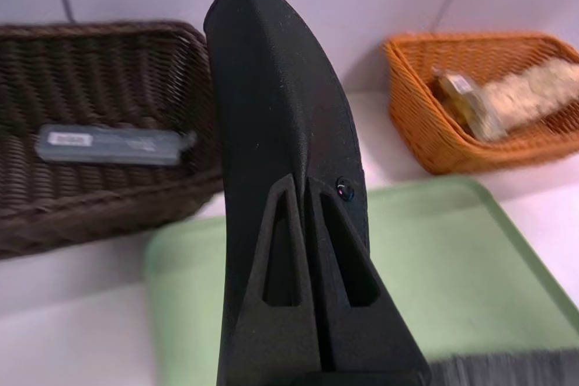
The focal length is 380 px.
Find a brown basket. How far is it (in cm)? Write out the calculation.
Pixel: (13, 167)
Endpoints: (55, 25), (59, 247)
Apparent size = √((59 - 55)² + (247 - 25)²) = 222 px
Real size ≈ 18.7 cm
Distance from the camera = focal length · real size / apparent size = 380 · 18.7 / 222 = 32.0 cm
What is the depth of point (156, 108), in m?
0.40
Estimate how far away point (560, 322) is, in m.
0.36
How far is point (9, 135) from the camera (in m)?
0.36
